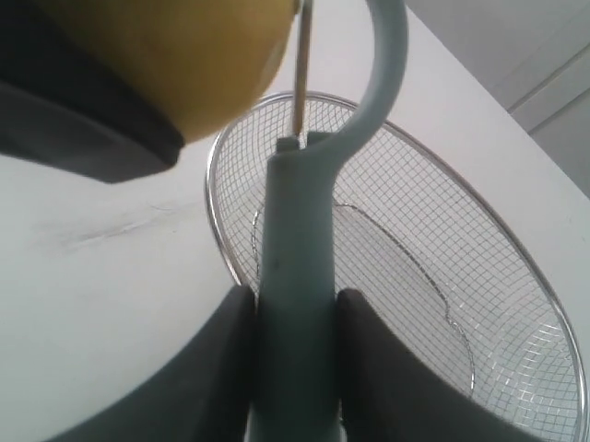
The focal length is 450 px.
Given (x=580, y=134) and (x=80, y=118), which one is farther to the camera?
(x=580, y=134)

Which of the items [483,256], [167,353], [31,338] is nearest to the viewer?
[31,338]

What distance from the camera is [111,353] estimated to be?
26.6 centimetres

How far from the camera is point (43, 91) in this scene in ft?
0.21

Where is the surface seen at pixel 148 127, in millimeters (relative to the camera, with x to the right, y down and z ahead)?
(-26, -14, 83)

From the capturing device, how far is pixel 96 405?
25.0 cm

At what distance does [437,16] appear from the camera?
1.03 m

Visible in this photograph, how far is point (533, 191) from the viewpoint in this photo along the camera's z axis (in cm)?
53.8

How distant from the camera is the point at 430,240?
40.3cm

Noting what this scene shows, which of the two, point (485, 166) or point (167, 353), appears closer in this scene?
point (167, 353)

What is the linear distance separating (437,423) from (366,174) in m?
0.34

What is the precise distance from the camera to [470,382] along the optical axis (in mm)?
361

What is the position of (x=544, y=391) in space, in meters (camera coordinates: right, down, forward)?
(0.183, 0.139, 0.336)

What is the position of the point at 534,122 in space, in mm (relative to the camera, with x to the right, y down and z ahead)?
(544, -184, 1041)

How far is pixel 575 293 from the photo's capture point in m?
0.47

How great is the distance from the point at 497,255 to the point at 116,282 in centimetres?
29.5

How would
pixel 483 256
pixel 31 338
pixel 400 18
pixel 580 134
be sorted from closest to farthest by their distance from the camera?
pixel 400 18 → pixel 31 338 → pixel 483 256 → pixel 580 134

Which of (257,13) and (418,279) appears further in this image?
(418,279)

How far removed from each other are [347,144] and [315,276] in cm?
3.7

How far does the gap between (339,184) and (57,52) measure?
0.34 m

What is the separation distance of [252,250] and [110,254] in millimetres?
96

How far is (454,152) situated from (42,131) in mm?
489

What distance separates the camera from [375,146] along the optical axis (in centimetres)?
38.6
